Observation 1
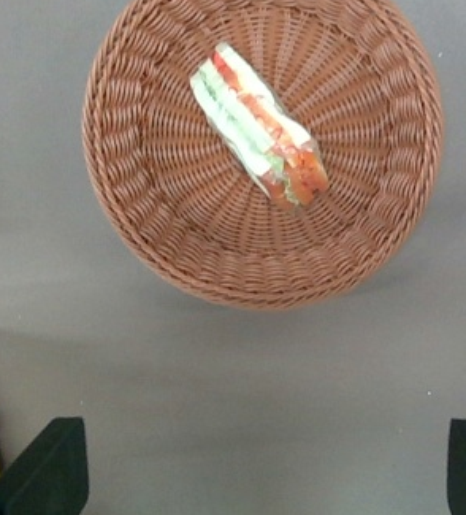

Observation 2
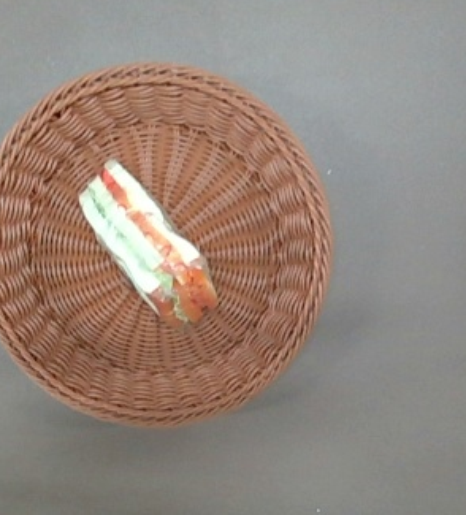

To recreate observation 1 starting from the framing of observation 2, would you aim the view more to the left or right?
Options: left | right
left
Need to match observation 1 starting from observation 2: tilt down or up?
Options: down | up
down
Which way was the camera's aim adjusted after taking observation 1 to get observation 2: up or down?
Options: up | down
up
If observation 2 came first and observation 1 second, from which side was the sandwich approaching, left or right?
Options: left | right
left
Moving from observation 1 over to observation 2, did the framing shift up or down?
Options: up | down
up
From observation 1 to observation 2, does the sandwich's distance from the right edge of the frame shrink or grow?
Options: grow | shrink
grow
